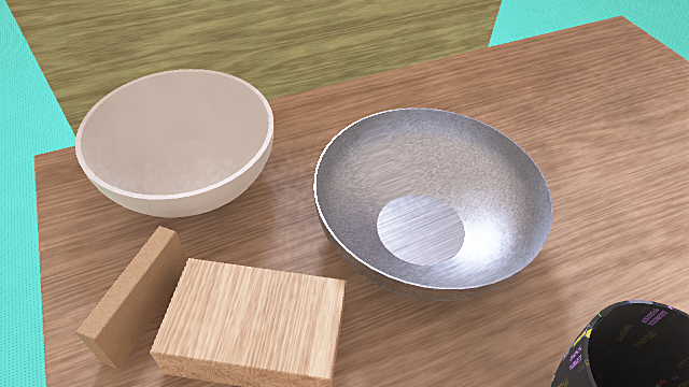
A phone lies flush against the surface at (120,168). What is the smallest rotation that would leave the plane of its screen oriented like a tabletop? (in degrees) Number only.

47

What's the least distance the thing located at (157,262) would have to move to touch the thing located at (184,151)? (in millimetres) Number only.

16

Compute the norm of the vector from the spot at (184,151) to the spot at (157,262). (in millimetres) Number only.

170

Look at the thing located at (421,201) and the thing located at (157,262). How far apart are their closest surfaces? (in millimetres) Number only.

114

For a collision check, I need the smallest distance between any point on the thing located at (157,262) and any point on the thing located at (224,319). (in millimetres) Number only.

16

